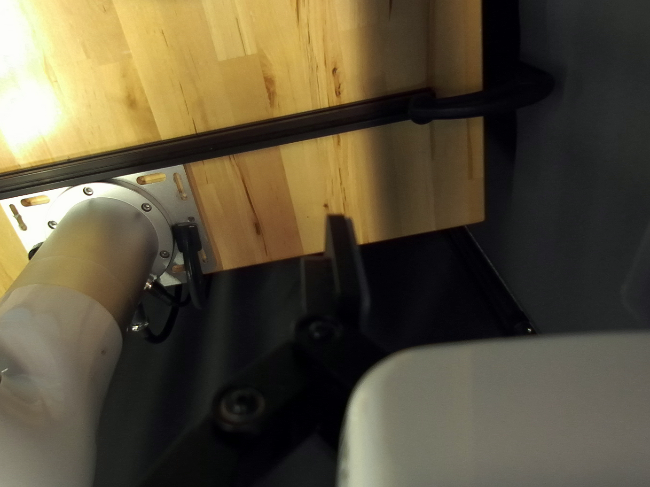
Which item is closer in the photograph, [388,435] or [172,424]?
[388,435]

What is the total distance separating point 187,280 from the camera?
51.8cm

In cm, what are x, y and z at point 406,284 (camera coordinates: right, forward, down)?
(11.2, 70.6, 5.8)

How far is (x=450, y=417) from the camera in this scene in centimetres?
7.0

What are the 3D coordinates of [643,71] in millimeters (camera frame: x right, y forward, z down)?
(242, 399, -131)

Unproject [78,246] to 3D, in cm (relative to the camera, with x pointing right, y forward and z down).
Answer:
(-19.5, 38.1, 0.3)

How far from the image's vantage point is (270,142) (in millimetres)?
459

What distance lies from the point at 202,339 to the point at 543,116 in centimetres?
45.9

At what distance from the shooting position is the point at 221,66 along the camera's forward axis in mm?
427

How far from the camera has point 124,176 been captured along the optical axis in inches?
18.30

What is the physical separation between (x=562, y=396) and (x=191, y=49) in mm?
419

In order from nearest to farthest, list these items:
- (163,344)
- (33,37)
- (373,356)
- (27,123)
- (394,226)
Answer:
(373,356)
(33,37)
(27,123)
(394,226)
(163,344)

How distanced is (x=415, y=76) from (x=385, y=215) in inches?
5.46

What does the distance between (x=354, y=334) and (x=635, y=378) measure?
0.156 ft

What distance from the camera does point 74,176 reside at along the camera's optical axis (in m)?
0.458

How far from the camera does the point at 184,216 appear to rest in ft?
1.623

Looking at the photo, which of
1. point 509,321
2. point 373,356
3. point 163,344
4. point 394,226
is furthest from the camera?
point 509,321

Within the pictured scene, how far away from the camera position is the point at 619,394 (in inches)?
2.85

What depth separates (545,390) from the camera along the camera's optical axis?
73mm

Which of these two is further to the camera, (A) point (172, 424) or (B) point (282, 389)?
(A) point (172, 424)

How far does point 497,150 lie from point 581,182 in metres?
0.141

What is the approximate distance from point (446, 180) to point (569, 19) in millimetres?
173

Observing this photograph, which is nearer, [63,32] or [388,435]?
[388,435]
